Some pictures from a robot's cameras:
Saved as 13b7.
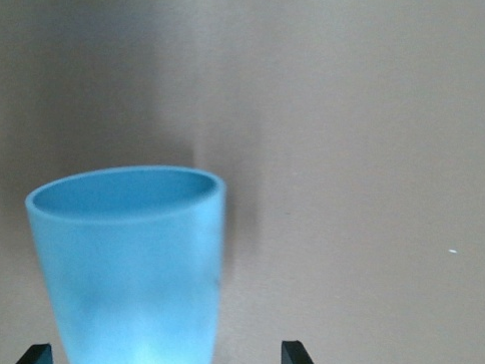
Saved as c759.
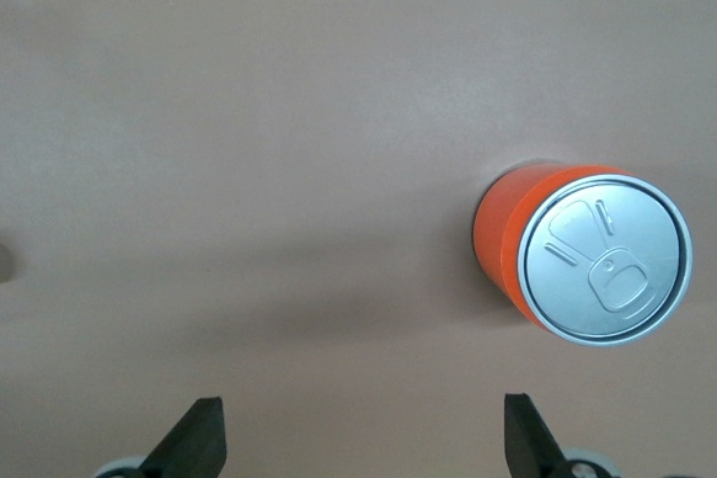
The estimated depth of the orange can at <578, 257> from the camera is 440 mm.
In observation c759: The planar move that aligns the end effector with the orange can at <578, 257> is 182 mm right and 0 mm up.
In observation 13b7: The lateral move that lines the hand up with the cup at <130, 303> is 11 mm left.
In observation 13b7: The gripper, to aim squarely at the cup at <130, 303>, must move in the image up.
